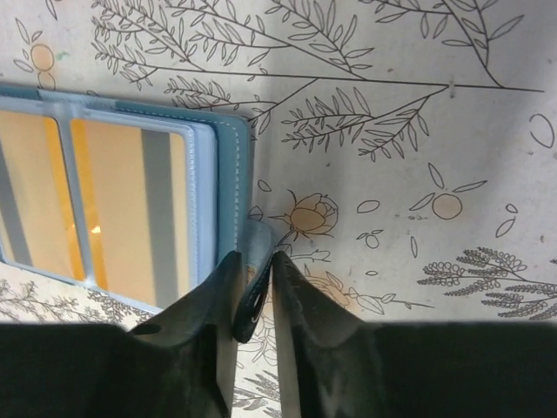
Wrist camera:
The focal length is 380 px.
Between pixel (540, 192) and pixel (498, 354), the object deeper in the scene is pixel (540, 192).
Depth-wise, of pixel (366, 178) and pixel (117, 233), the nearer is pixel (366, 178).
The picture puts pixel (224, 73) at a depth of thirteen centimetres.
